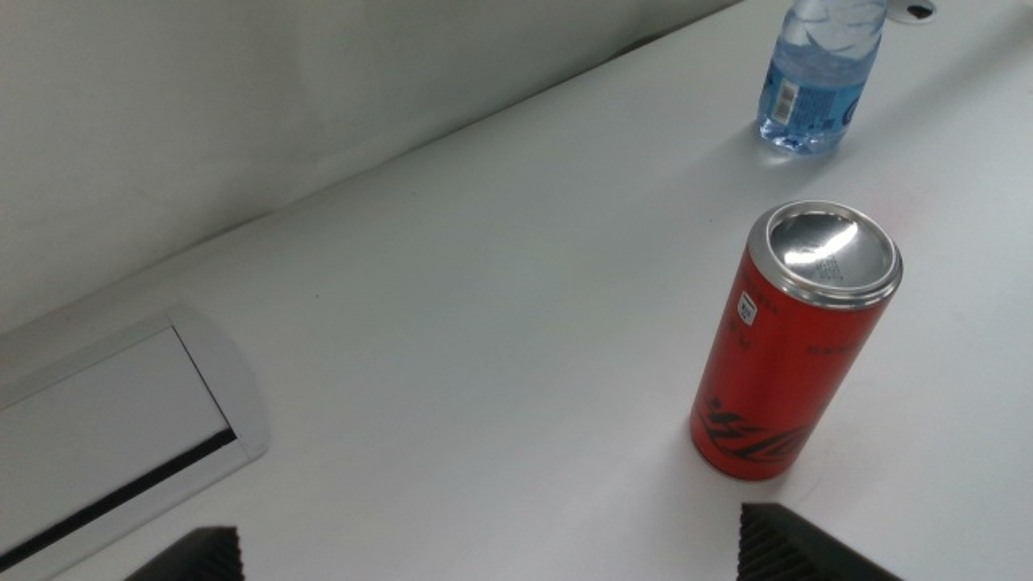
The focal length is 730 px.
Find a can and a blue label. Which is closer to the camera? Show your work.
Can: at (819, 275), depth: about 26.6 cm
Blue label: at (809, 107), depth: about 47.9 cm
Compare the depths: 26.6 < 47.9
Closer: can
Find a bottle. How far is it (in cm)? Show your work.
Pixel: (827, 47)
Edges: (772, 56), (865, 84)
Size in the image = sqrt((865 - 772)^2 + (84 - 56)^2) = 97 px
Physical size: about 6.0 cm
Distance = focal length * physical size / size in the image = 730 * 6.0 / 97 = 45.2 cm
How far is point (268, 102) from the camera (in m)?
0.419
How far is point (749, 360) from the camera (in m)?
0.302
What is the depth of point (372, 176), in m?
0.504
